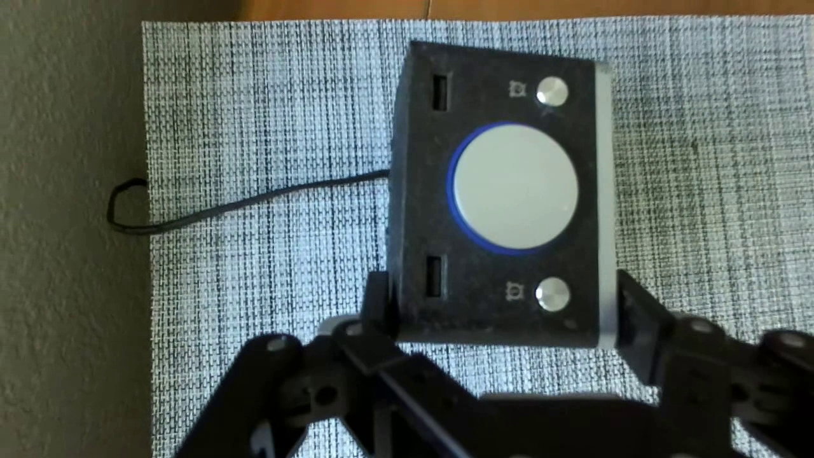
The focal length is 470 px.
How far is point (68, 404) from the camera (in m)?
0.25
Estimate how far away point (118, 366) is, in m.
0.30
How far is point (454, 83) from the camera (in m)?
0.15
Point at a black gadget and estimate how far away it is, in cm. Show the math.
Pixel: (482, 274)
Edges: (500, 344), (510, 51)
Apparent size = √((510 - 500)² + (344 - 51)²) = 293 px
Real size ≈ 9.5 cm
Distance = focal length × real size / apparent size = 470 × 9.5 / 293 = 15.2 cm
